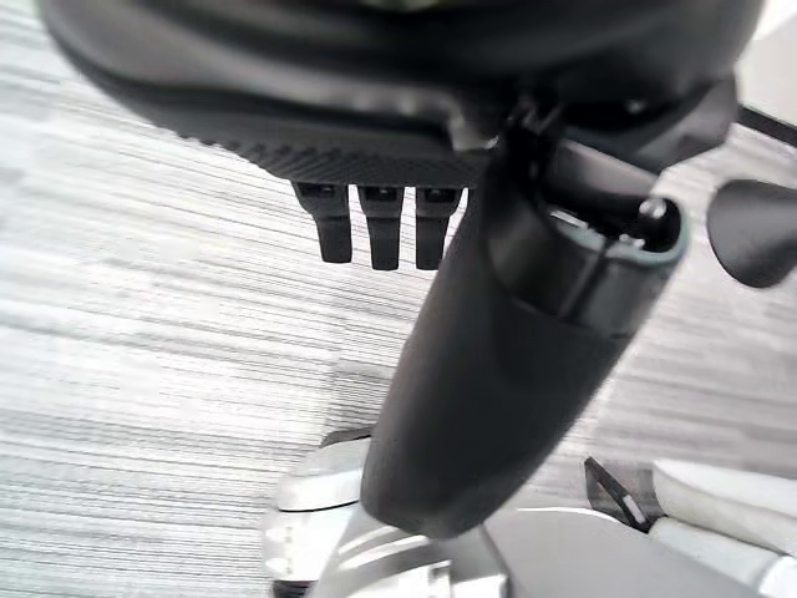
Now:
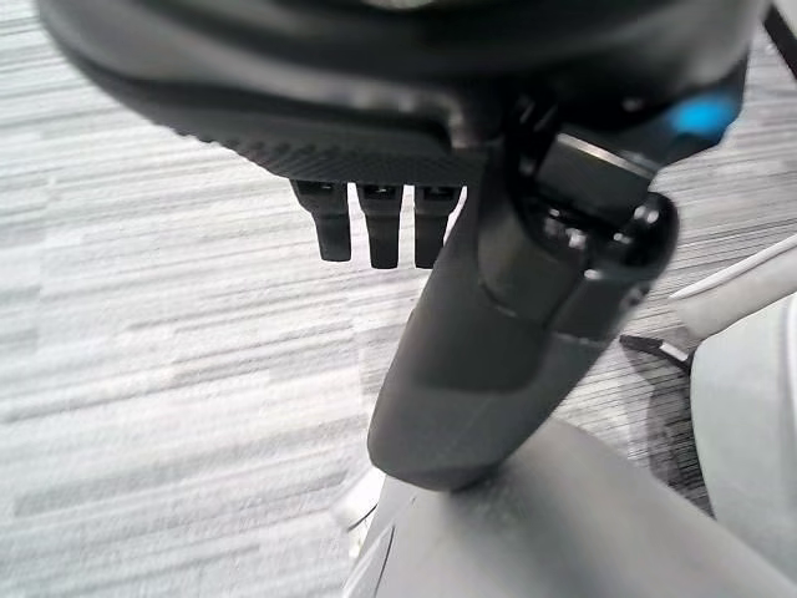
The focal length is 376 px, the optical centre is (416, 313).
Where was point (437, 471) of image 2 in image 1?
on the gripper
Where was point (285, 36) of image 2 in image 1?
on the gripper
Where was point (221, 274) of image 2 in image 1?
[226, 240]
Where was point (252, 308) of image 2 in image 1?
[245, 290]
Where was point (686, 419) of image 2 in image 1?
hidden
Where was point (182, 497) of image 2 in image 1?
[100, 464]
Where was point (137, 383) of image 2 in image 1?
[93, 325]
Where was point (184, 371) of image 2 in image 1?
[149, 333]
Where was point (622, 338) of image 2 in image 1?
[588, 461]
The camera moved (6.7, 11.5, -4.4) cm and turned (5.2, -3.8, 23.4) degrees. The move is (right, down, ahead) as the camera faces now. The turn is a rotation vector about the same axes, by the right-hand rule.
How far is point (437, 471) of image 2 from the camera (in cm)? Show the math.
In image 1: it moves with the camera, so can't triangulate
Depth ≈ 10.8 cm
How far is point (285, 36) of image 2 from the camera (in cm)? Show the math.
In image 1: it moves with the camera, so can't triangulate
Depth ≈ 4.2 cm
